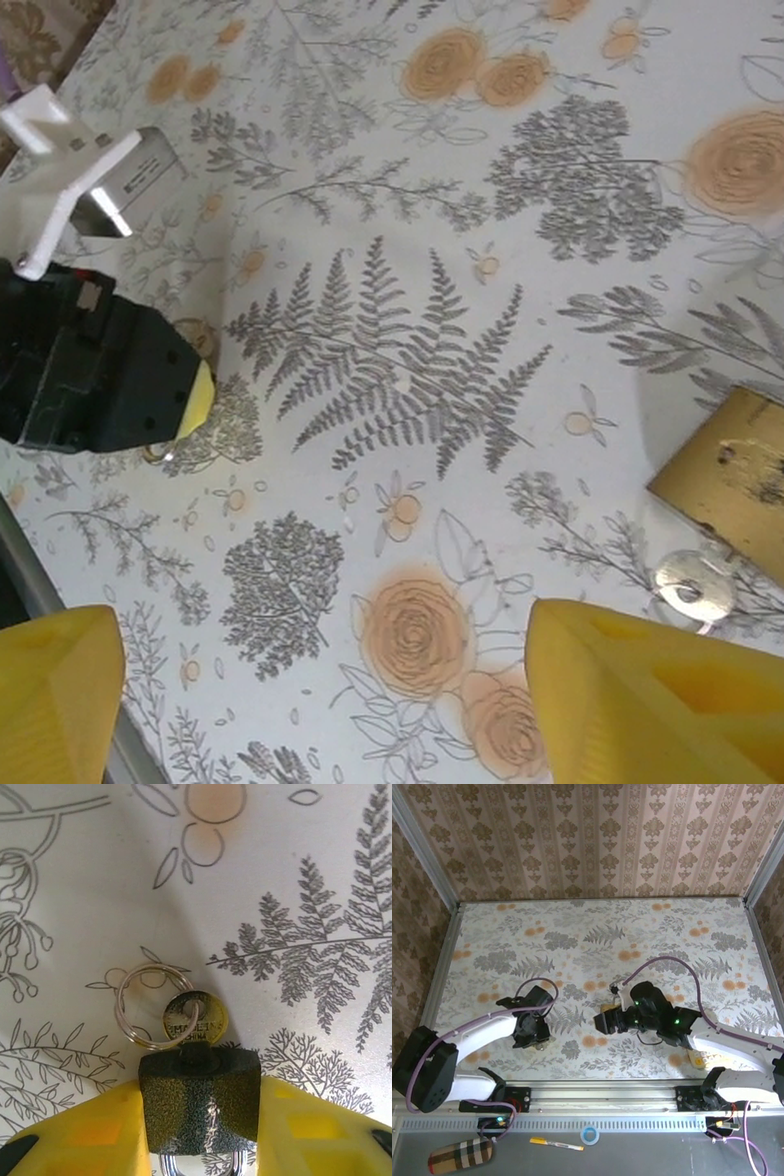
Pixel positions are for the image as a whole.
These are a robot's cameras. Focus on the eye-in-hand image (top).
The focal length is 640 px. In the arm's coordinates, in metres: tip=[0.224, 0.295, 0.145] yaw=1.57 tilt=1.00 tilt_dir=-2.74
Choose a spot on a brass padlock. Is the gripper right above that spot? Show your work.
Brass padlock: pixel (754, 489)
Going straight down, the gripper lands at: (549, 662)
Gap right in the image ≈ 0.064 m
Gap up in the image ≈ 0.039 m
Image right, in the arm's axes = (cos(yaw), sin(yaw)) = (cos(1.57), sin(1.57)) = (0.001, 1.000)
Image up, in the arm's axes = (-sin(yaw), cos(yaw)) = (-1.000, 0.001)
Move = gap right × image right + gap up × image up = 0.064 × (0.001, 1.000) + 0.039 × (-1.000, 0.001) = (-0.039, 0.064) m
Target = tip + move = (0.224, 0.295) + (-0.039, 0.064) = (0.185, 0.359) m
Length of the move = √((-0.039)² + 0.064²) = 0.075 m
Lined up (within 0.02 m)? 0.075 ≥ 0.02, so no
